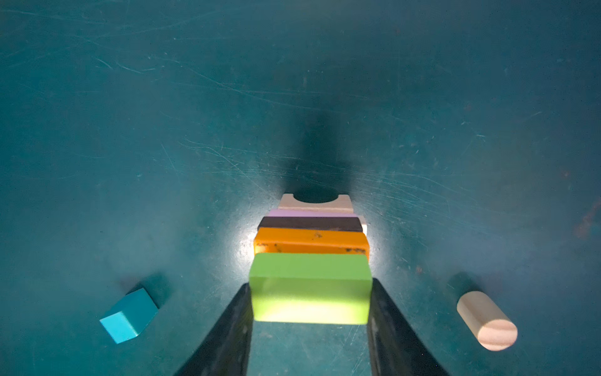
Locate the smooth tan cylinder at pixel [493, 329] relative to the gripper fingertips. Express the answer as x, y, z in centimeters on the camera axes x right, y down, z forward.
(15.7, 7.0, 7.8)
